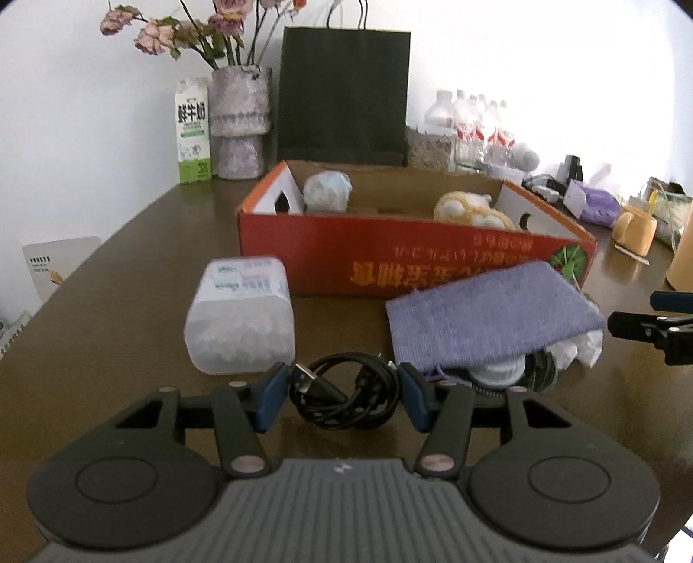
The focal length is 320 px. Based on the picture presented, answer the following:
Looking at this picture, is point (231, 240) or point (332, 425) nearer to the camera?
point (332, 425)

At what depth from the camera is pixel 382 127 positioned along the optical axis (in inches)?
23.19

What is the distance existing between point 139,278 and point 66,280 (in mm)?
112

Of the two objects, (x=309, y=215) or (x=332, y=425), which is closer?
(x=332, y=425)

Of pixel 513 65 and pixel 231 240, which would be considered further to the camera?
pixel 513 65

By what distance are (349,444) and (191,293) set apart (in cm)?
19.7

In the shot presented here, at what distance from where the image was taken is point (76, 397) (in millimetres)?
156

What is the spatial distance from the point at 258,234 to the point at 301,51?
50.1 cm

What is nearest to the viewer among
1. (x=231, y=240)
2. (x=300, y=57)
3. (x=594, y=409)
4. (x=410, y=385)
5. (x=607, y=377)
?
(x=410, y=385)

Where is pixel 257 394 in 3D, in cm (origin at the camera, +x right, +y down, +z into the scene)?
(-2.9, 3.6, 10.3)

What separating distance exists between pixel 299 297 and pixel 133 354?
144mm

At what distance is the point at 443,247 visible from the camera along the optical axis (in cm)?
24.3

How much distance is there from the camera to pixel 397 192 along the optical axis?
44.4cm

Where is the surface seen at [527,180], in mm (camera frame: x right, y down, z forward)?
(482, -288, 719)

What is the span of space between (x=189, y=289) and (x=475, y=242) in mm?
253

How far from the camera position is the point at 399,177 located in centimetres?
43.4

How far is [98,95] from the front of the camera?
1.801 feet

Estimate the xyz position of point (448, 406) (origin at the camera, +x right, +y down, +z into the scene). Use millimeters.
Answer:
(30, 34, 86)

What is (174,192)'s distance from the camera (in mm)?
561

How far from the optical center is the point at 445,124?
0.668 m

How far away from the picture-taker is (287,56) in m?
0.505

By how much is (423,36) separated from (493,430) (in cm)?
79.5

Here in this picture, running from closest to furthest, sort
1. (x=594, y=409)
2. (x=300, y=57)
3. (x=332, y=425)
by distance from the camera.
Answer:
(x=332, y=425), (x=594, y=409), (x=300, y=57)
